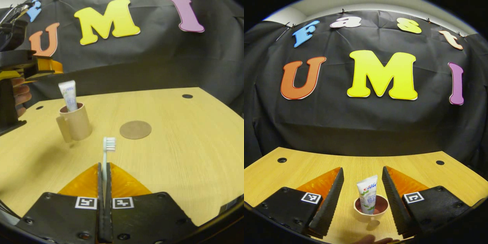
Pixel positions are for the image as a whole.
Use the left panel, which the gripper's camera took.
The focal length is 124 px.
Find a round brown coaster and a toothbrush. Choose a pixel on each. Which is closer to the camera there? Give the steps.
Round brown coaster: pixel (135, 130), depth ≈ 34.4 cm
Toothbrush: pixel (106, 145), depth ≈ 15.6 cm
Comparison: 15.6 < 34.4
Answer: toothbrush
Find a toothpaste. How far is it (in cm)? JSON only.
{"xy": [69, 96], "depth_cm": 31.0}
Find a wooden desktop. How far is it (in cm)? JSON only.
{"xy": [187, 153], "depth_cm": 21.5}
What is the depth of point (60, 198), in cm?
6.1
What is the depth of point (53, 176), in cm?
22.2
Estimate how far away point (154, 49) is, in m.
0.535
